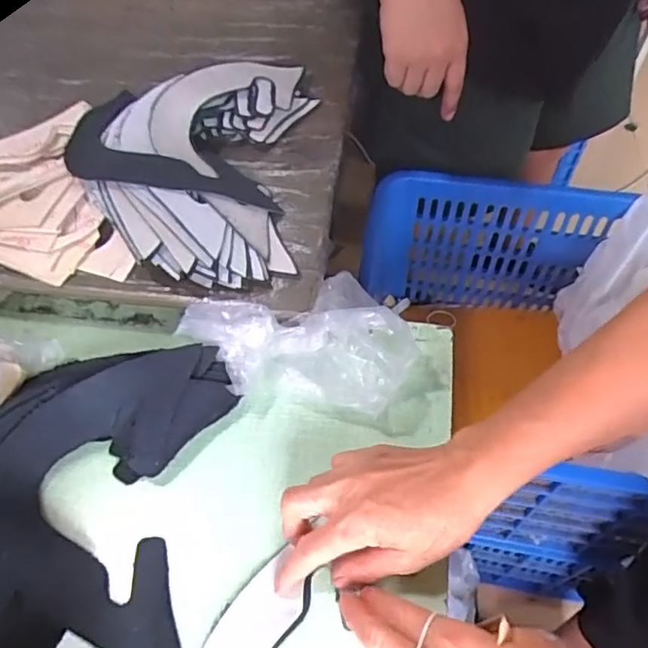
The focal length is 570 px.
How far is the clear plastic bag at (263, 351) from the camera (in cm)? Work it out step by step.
Opposite edges: (180, 320), (419, 356)
Physical size ≈ 18.7 cm
Size in pixels = √((419 − 180)² + (356 − 320)²) = 242 px
Distance from the camera = focal length × physical size ÷ size in pixels = 570 × 18.7 ÷ 242 = 44.0 cm
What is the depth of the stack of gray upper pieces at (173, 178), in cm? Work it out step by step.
Opposite edges: (83, 116), (306, 114)
Physical size ≈ 20.2 cm
Size in pixels = √((306 − 83)² + (116 − 114)²) = 223 px
Distance from the camera = focal length × physical size ÷ size in pixels = 570 × 20.2 ÷ 223 = 51.6 cm
